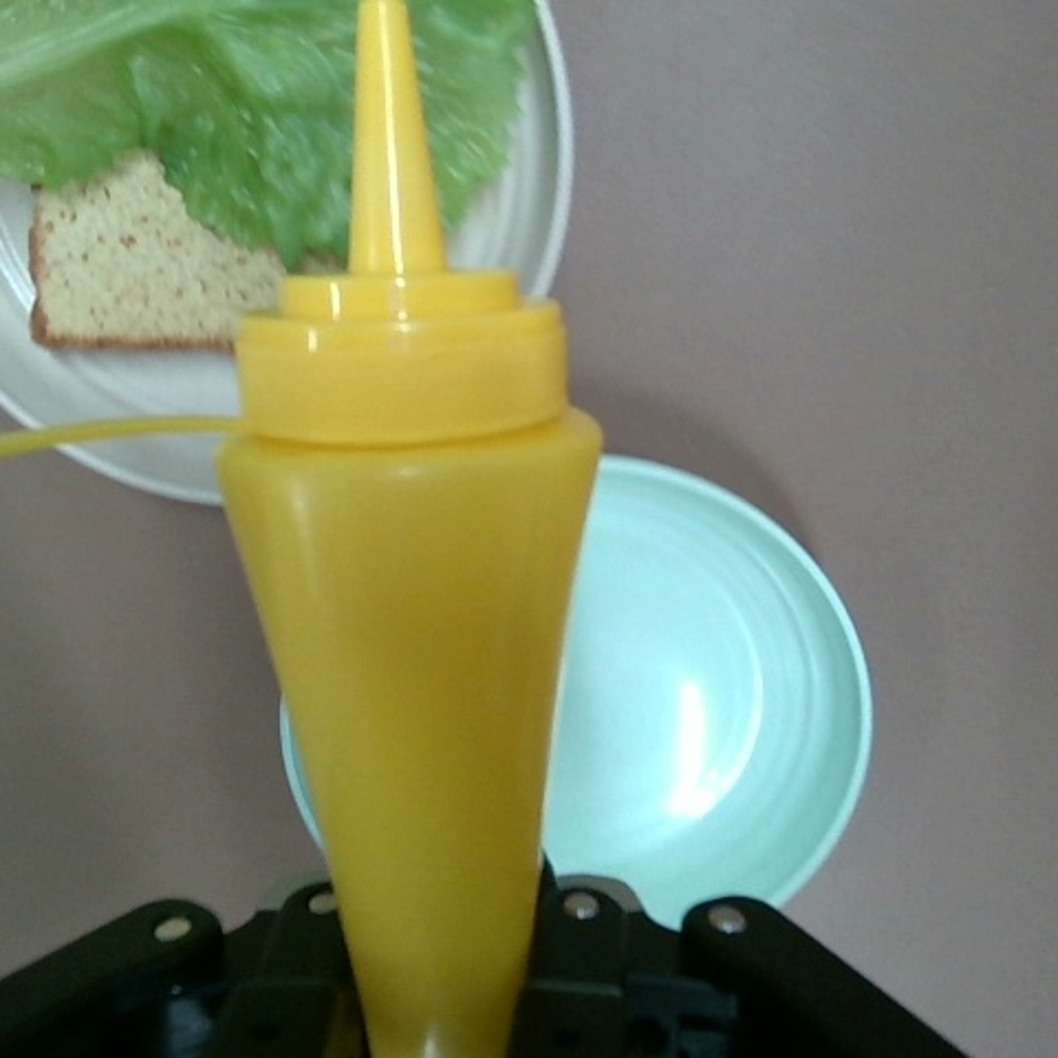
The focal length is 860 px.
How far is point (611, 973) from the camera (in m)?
0.101
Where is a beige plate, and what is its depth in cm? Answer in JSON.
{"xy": [532, 197], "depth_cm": 24.2}
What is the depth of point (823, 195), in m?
0.258
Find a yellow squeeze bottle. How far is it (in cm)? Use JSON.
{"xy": [411, 620], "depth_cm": 9.1}
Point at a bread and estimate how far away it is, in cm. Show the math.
Pixel: (128, 276)
Edges: (29, 249), (278, 254)
Apparent span = √((278 - 29)² + (254 - 249)²) = 249 px
Actual span ≈ 7.4 cm
Depth = focal length · actual span / apparent span = 860 · 7.4 / 249 = 25.6 cm
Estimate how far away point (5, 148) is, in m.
0.220
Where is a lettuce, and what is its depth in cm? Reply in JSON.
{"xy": [225, 100], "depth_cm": 22.1}
